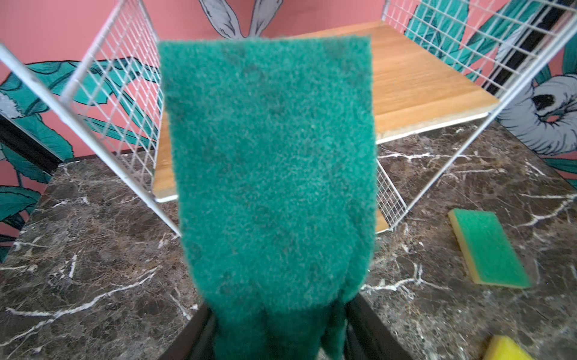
In a left-to-right mirrored copy of this picture, which half holds the green rectangular sponge located at (493,264): right or left? left
If air were blown at the green rectangular sponge located at (493,264) from the outside inward toward the photo's middle, which way would the green rectangular sponge located at (493,264) be pushed, left or right? left
